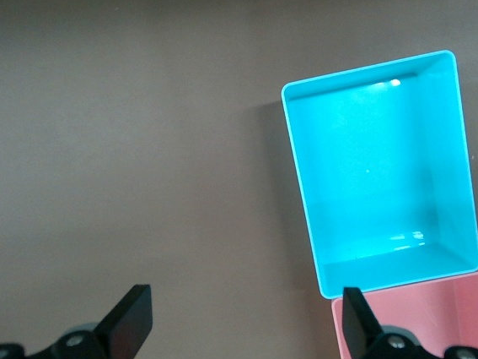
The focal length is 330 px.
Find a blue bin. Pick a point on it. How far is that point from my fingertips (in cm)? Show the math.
Where the fingertips would meet: pixel (250, 294), depth ≈ 16.4 cm
Blue bin: pixel (377, 131), depth ≈ 54.6 cm
Ahead = object depth - fingertip depth = 54.6 - 16.4 = 38.2 cm
Right of the fingertips ≈ 18.7 cm
Down from the fingertips ≈ -13.3 cm
Total distance = √(ahead² + right² + down²) = √(38.2² + 18.7² + (-13.3)²) = 44.6 cm
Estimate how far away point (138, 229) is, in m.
0.569
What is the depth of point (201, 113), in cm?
54.3
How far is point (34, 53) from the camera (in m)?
0.535
